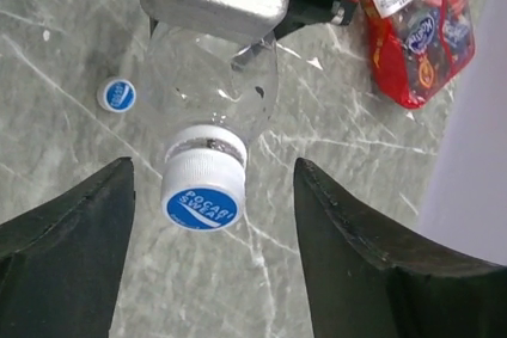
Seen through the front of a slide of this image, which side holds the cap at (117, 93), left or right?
Left.
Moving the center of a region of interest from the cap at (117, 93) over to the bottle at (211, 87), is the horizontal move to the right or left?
Right.
